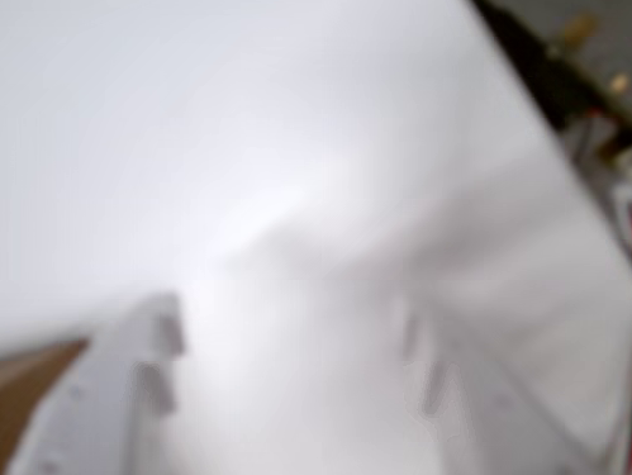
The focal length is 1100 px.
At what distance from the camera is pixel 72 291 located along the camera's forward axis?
0.29 meters

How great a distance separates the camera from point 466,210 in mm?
222

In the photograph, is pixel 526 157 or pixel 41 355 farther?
pixel 41 355

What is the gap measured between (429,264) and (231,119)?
0.06 metres

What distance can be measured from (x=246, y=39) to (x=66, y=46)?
0.04 metres

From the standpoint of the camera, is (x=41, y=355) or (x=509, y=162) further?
(x=41, y=355)

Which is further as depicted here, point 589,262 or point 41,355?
point 41,355

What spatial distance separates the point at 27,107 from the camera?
26.2cm

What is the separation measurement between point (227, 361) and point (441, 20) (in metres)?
0.10

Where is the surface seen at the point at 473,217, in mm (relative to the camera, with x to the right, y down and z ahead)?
(32, -4, 222)

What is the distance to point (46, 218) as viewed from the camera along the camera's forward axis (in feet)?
0.91

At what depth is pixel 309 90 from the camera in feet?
0.76

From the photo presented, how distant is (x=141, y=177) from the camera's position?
26.1 centimetres

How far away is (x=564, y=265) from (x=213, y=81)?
0.09m

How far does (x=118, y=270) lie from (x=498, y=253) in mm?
103

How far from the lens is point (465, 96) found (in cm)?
21.5

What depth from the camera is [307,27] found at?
226mm

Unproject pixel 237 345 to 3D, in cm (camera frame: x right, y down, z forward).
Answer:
(-1.9, 2.6, 26.4)

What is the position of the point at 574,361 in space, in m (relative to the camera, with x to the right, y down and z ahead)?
(0.051, 0.025, 0.218)

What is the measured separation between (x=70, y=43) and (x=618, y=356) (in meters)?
0.14

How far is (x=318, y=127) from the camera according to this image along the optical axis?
0.23 m
